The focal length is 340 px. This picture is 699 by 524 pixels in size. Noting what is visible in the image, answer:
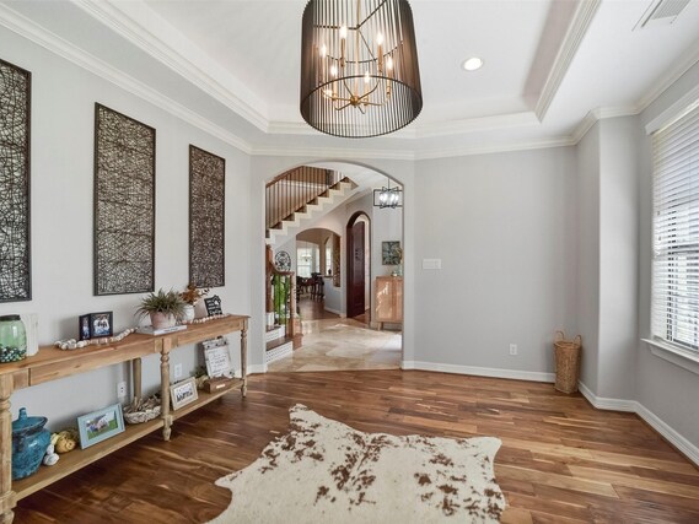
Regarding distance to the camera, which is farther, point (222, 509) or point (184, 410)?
point (184, 410)

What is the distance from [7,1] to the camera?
1.96 metres

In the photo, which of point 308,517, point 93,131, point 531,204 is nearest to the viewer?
point 308,517

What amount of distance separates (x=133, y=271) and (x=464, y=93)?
338 cm

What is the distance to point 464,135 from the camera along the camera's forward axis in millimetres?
3664

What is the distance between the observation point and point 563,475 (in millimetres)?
2072

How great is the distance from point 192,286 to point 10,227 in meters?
1.25

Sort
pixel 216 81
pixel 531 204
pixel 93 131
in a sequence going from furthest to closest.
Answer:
pixel 531 204, pixel 216 81, pixel 93 131

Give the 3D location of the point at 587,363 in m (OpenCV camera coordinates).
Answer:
(2.33, 1.00, 3.24)

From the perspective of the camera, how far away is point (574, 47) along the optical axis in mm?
2189

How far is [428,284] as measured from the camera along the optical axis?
4.21 metres

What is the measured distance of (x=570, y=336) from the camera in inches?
142

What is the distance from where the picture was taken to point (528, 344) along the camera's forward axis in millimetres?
3773

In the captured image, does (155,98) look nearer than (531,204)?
Yes

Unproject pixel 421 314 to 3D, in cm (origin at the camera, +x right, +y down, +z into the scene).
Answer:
(91, 66, 424)

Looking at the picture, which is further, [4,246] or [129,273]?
[129,273]

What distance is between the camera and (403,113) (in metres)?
2.21

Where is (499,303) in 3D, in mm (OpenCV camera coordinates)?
(1745, 485, 3898)

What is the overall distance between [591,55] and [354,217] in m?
6.44

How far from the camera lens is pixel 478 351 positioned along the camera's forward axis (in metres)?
3.99

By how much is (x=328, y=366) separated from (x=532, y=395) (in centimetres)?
237

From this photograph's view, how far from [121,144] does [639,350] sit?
4.56 m

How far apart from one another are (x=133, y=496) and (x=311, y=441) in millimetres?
1081
